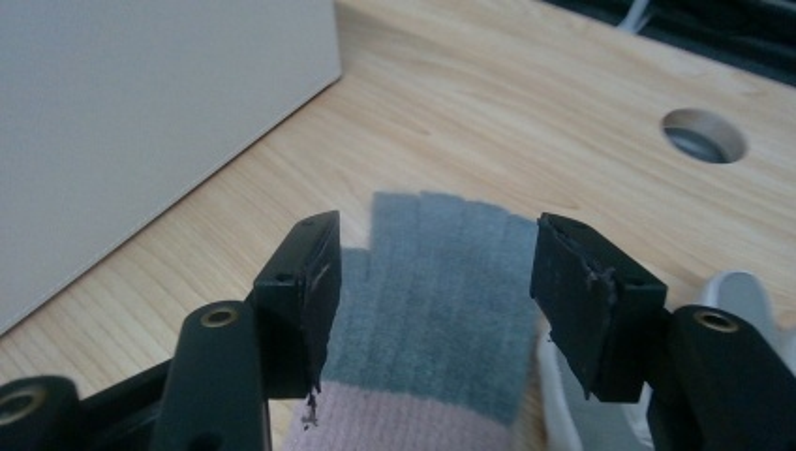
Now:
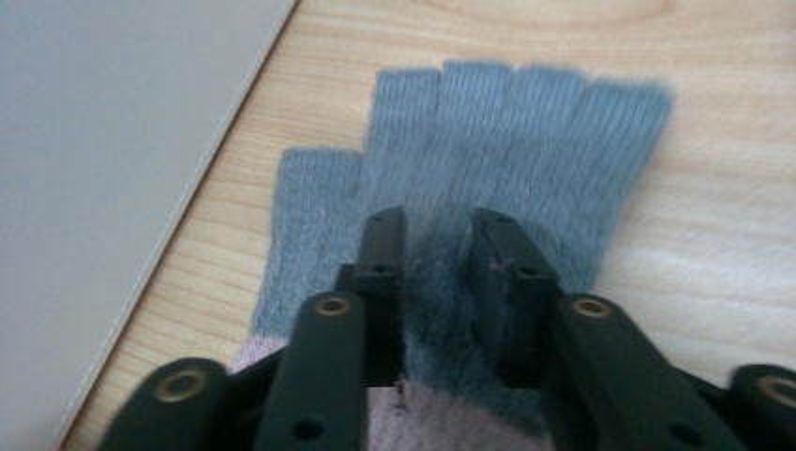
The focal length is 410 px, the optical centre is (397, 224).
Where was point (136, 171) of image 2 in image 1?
[76, 227]
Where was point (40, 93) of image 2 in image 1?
[30, 174]
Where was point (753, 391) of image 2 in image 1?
on the gripper
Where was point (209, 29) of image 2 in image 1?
[179, 147]
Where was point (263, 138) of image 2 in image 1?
[186, 228]
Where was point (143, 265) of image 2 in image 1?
[50, 289]
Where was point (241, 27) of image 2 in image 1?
[208, 147]
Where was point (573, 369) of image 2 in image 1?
on the gripper
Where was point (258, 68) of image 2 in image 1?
[211, 173]
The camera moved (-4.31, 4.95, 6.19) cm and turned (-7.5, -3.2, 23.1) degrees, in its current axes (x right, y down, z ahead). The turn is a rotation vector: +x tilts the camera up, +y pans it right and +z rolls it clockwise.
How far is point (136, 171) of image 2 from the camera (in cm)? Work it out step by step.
In image 1: (76, 227)
Lens distortion: small
Without the rotation = (76, 227) rotated by (7.5, 3.2, -23.1) degrees = (129, 291)
Shift in y = 291 - 171 = 120 px
Pixels from centre = 291 - 224 = 67 px
Depth = (focal length × move down - pixels from centre × move ahead) / shift = (410 × 4.95 - 67 × 6.19) / 120 = (2029.5 - 414.73) / 120 = 1614.77 / 120 = 13.5 cm
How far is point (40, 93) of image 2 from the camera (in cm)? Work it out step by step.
In image 1: (30, 174)
Lens distortion: small
Without the rotation = (30, 174) rotated by (7.5, 3.2, -23.1) degrees = (67, 262)
Shift in y = 262 - 93 = 169 px
Pixels from centre = 262 - 224 = 38 px
Depth = (focal length × move down - pixels from centre × move ahead) / shift = (410 × 4.95 - 38 × 6.19) / 169 = (2029.5 - 235.22) / 169 = 1794.28 / 169 = 10.6 cm
